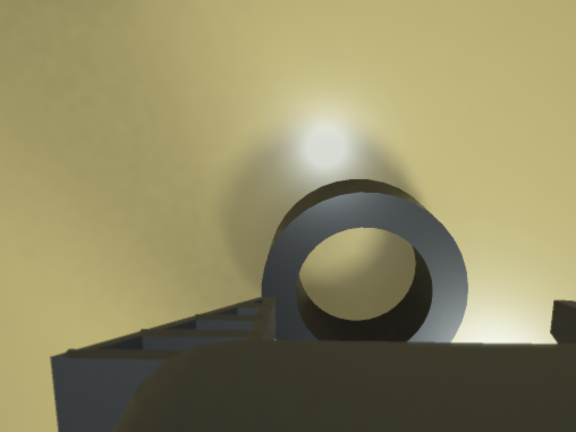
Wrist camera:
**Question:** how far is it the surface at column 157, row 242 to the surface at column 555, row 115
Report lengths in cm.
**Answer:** 26.1 centimeters.

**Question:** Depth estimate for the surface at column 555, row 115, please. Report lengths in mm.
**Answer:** 296 millimeters.

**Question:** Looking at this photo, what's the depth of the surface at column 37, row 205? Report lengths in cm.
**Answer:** 32.6 centimeters.

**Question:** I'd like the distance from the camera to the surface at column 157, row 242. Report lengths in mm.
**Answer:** 327 millimeters.

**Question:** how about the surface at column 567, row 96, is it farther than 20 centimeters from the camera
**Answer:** Yes.

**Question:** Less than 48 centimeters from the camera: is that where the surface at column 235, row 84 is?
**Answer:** Yes.

